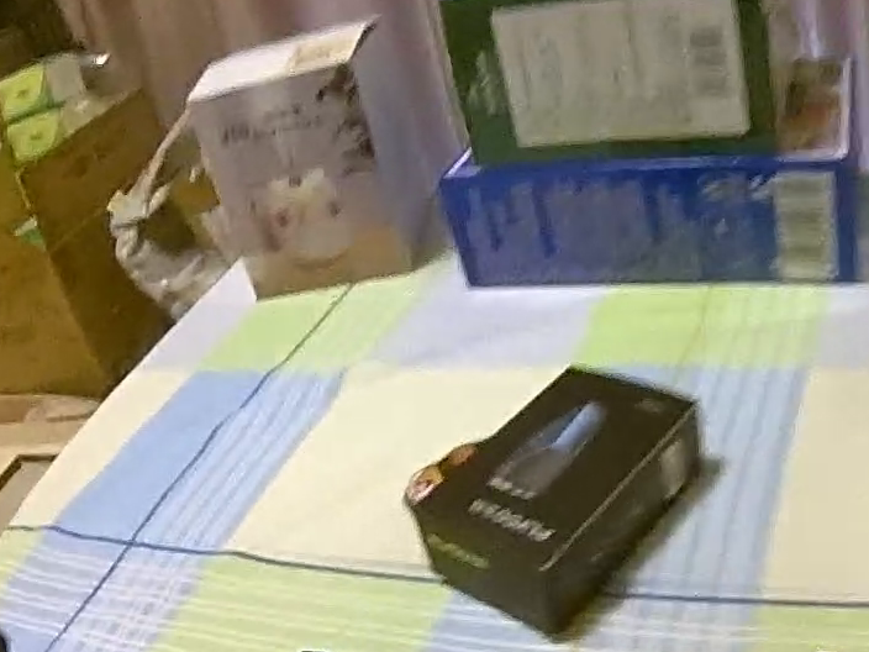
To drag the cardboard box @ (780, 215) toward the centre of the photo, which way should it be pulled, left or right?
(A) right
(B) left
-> B
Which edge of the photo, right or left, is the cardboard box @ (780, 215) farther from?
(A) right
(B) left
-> B
